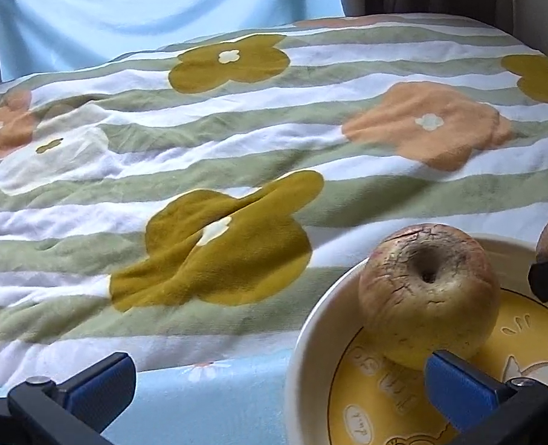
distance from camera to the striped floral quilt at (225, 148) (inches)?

28.7 inches

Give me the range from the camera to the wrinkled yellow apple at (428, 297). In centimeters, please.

18.7 centimeters

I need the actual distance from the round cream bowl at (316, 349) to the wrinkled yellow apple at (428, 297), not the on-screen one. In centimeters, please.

6.2 centimeters

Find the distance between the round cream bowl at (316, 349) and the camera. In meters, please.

0.215 meters

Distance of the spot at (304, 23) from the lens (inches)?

44.4 inches

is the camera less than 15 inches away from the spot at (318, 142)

Nope

